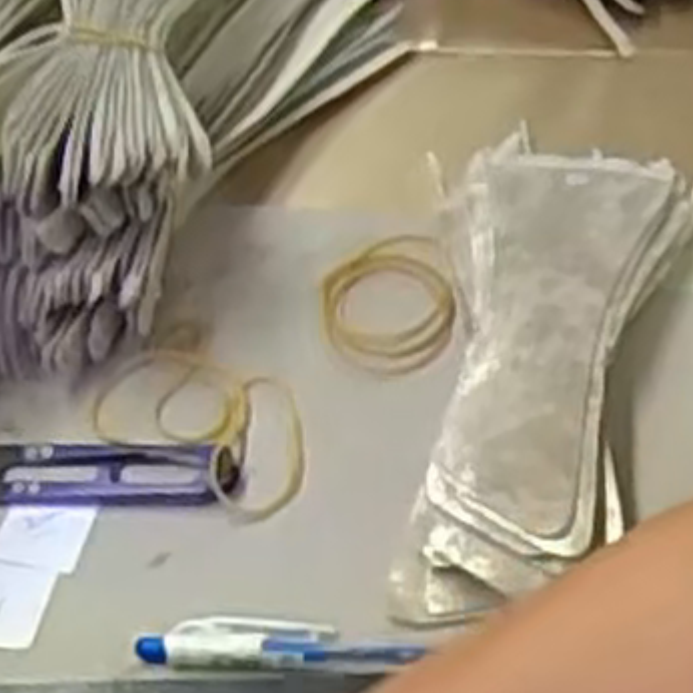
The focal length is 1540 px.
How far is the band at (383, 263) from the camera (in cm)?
54.7
